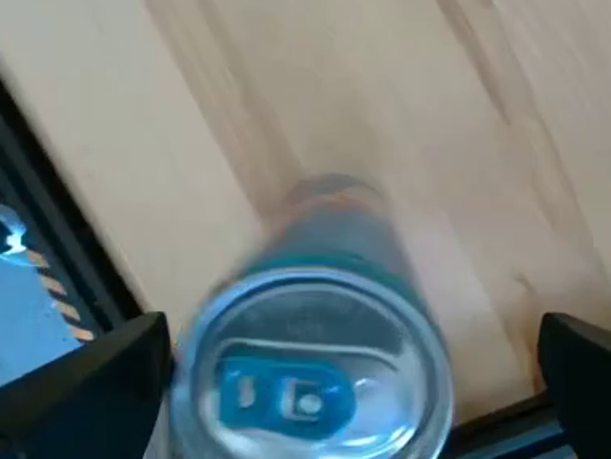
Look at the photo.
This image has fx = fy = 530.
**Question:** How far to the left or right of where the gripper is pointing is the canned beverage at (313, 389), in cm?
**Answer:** 1.0 centimeters to the left.

